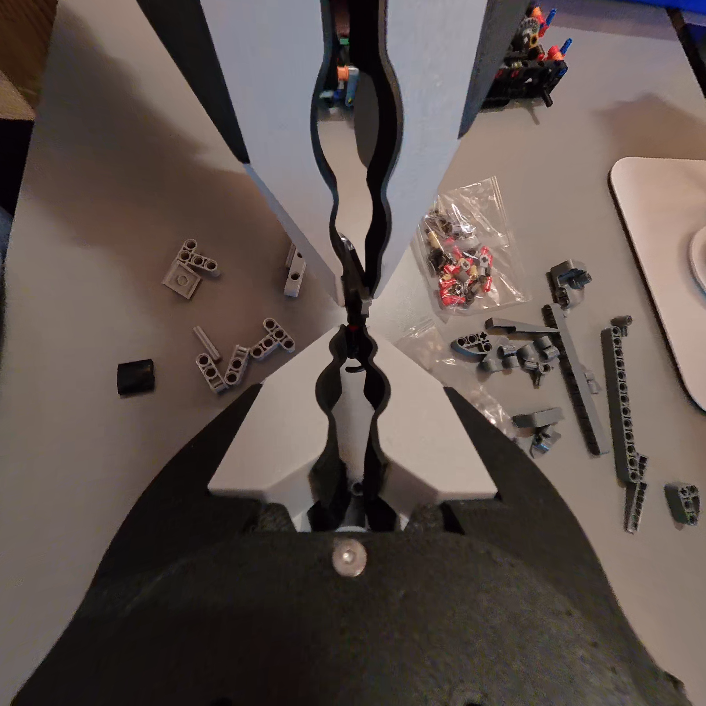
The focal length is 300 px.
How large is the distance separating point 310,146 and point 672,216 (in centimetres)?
33.7

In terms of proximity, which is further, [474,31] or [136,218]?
[136,218]

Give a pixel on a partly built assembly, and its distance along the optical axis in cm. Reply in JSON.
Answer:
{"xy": [523, 72], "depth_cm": 23.9}

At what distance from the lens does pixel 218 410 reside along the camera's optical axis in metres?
0.165

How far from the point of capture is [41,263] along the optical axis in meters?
0.169

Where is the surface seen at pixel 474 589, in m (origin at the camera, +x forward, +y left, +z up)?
(0.046, -0.019, -0.037)

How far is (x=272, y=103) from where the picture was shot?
74 millimetres

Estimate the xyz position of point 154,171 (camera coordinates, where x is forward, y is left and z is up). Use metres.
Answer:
(0.193, 0.129, 0.118)

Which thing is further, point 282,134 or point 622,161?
point 622,161

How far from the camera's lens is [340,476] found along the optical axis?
0.544 feet

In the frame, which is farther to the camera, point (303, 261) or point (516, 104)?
point (516, 104)

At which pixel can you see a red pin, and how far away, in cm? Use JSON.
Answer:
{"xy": [355, 329], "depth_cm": 13.1}

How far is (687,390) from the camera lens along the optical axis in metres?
0.213

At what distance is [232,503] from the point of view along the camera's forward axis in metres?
0.061

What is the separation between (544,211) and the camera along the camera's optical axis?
0.236m

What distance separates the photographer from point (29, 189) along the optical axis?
0.583 ft

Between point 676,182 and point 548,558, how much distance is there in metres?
0.377

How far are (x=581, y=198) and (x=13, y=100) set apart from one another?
65.84 inches

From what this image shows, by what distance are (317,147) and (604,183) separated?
11.63 inches
